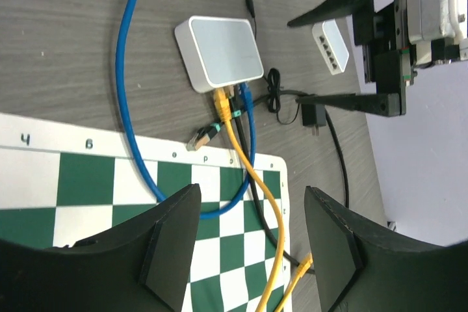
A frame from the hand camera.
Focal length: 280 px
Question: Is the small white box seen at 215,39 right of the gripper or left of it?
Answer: I'd say left.

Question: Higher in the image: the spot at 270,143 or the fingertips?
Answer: The spot at 270,143 is higher in the image.

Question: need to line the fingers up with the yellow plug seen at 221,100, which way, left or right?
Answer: Left.

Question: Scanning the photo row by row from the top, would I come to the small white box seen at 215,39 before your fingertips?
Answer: Yes.

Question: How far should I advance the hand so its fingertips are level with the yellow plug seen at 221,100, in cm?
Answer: 15.2 centimeters forward.

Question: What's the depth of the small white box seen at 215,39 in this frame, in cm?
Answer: Somewhere near 28.7 centimeters.

